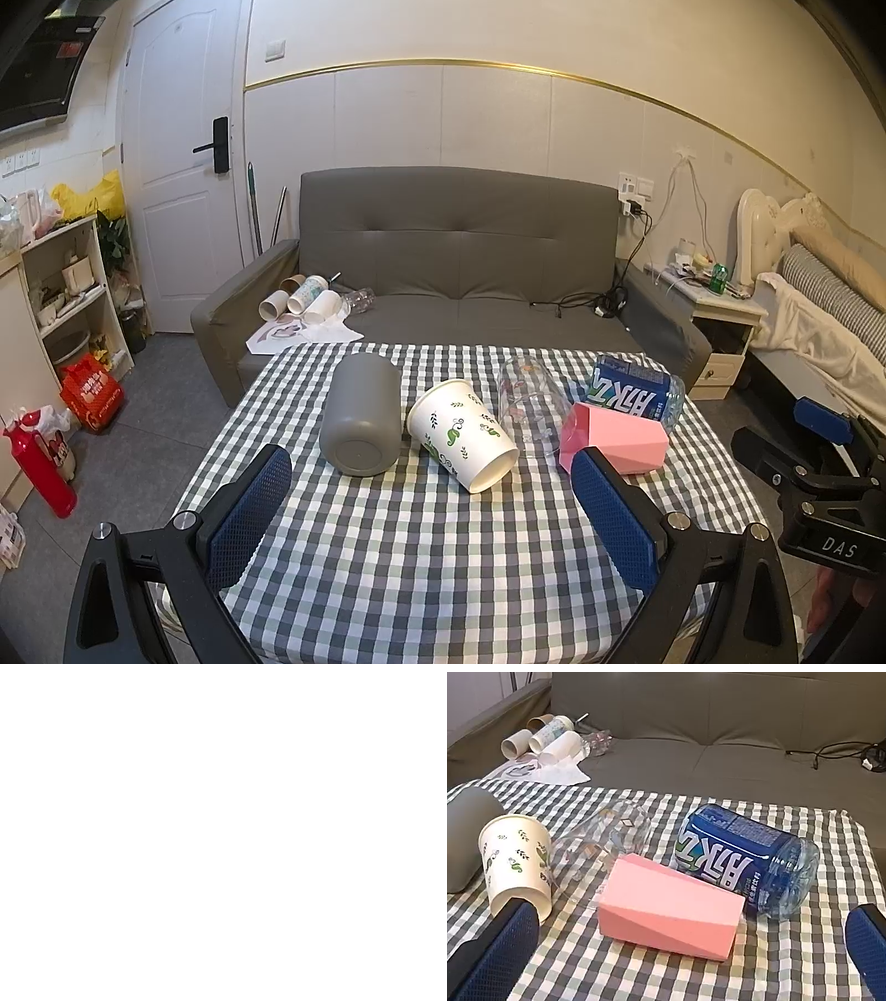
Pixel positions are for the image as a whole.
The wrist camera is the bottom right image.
1. If you measured the pink cup at x=673, y=912 with a tape, what would you get along its longest side?
A) 10 centimeters
B) 6 centimeters
A) 10 centimeters
2. I'd like the distance from the camera to the pink cup at x=673, y=912.
A) 42 centimeters
B) 74 centimeters
C) 24 centimeters
D) 14 centimeters
C) 24 centimeters
